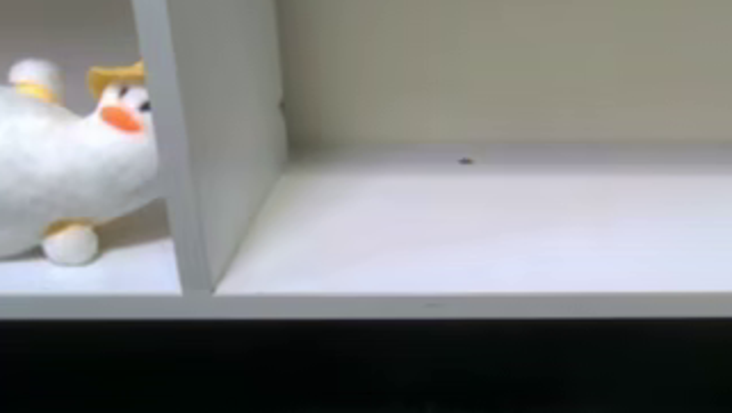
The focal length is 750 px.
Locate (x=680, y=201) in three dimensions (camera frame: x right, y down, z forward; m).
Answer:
(0.171, -0.003, 0.388)

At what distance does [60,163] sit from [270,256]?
96mm

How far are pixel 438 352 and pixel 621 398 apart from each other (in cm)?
10.8

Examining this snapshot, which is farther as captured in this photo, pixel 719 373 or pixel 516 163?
pixel 516 163

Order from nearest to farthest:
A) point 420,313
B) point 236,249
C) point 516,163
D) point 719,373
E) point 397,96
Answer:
point 420,313, point 236,249, point 719,373, point 516,163, point 397,96

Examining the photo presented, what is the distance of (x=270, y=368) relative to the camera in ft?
1.399

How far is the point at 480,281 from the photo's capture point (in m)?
0.318

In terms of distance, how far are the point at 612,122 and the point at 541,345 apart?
0.510 feet

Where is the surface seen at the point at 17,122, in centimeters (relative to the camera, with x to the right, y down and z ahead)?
(-14.5, -3.5, 34.1)

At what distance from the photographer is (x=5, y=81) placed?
0.480 meters

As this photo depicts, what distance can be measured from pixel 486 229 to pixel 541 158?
11.3 cm

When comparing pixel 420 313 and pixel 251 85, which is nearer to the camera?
pixel 420 313

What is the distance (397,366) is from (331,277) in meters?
0.112

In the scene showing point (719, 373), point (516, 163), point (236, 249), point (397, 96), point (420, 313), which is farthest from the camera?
point (397, 96)

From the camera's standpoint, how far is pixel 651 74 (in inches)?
18.09

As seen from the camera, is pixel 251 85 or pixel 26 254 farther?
pixel 251 85

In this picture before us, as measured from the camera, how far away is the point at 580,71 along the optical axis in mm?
464

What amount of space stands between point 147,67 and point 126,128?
52 mm

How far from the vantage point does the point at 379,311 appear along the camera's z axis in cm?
31.7

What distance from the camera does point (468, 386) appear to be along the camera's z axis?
15.60 inches

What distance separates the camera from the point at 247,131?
38.7 cm

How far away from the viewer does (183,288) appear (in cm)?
32.5

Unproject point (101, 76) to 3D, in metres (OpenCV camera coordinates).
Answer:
(-0.117, -0.058, 0.362)
